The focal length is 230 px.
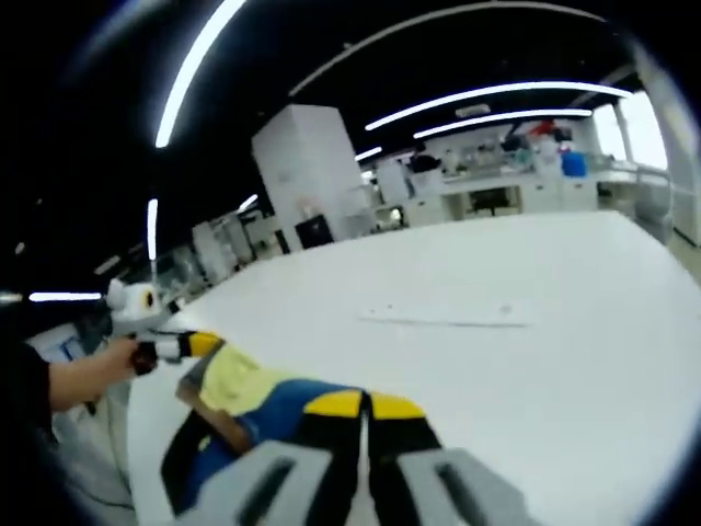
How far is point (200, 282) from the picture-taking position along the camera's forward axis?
4.796 metres

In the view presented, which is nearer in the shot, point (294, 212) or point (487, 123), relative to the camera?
point (294, 212)

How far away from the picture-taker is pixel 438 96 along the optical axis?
3136mm

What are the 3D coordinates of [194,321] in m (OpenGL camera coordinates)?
(-0.775, -0.168, -0.863)

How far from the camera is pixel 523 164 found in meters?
3.777

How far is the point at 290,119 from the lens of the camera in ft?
7.516

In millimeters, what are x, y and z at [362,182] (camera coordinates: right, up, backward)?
(21, 1548, -3214)

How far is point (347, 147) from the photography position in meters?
3.019

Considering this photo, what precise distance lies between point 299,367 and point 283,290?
1.547 feet

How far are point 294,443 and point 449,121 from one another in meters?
6.876

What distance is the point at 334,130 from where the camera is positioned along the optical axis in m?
2.819

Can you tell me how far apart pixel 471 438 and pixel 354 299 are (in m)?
0.384

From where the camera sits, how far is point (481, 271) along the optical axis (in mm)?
419

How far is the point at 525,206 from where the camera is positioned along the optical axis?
1576 millimetres

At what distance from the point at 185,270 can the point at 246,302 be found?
5.373 metres

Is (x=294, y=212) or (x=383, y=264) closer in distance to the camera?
(x=383, y=264)

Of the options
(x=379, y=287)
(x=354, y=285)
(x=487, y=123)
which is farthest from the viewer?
(x=487, y=123)
